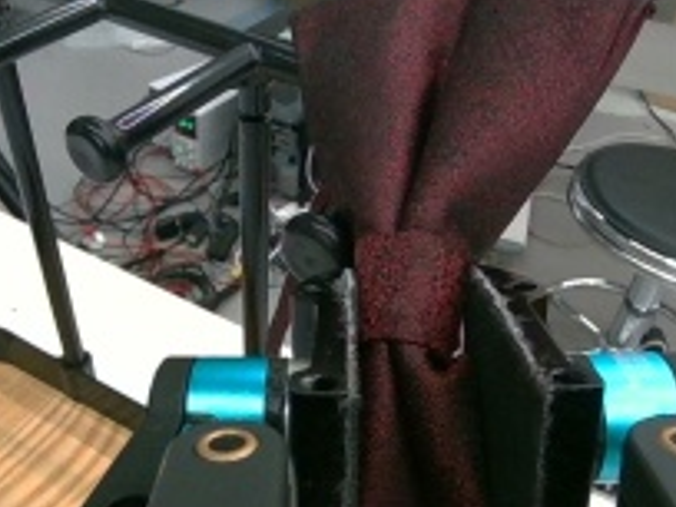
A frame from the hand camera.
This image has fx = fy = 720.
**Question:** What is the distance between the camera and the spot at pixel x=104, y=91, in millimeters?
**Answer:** 2069 mm

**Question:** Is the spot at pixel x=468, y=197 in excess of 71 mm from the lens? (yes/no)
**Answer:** Yes

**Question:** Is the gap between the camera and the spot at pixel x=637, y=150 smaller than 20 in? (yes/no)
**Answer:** No

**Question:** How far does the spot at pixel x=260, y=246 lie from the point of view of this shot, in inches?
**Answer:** 7.7 in

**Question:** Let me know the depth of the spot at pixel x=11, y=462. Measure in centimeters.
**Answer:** 27.5 cm

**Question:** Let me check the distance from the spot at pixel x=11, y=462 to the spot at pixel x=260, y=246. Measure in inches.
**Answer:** 6.2 in

